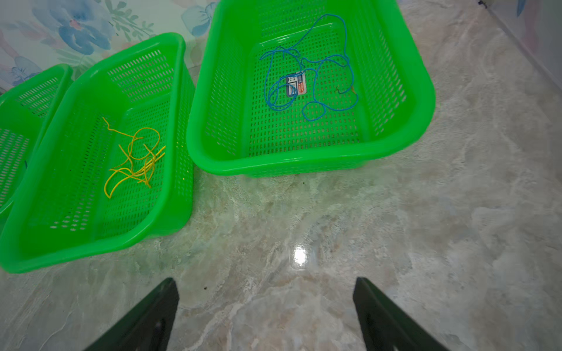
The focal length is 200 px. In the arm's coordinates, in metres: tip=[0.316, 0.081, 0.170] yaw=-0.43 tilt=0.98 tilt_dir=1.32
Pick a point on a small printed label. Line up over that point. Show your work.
Small printed label: at (297, 82)
Where the gripper would land: (305, 288)
Gap right in the image ≈ 0.013 m (as if seen from straight overhead; perspective puts the point's pixel left of the landing spot)
Gap up in the image ≈ 0.317 m
Image right, in the arm's axes = (cos(yaw), sin(yaw)) = (cos(-0.43), sin(-0.43)) = (0.909, -0.417)
Image up, in the arm's axes = (-sin(yaw), cos(yaw)) = (0.417, 0.909)
Move = gap right · image right + gap up · image up = 0.013 · (0.909, -0.417) + 0.317 · (0.417, 0.909) = (0.144, 0.283) m
New position = tip + move = (0.316, 0.081) + (0.144, 0.283) = (0.460, 0.364) m
Distance to move = √(0.144² + 0.283²) = 0.318 m
Lined up before the move (within 0.02 m)? 0.318 ≥ 0.02, so no
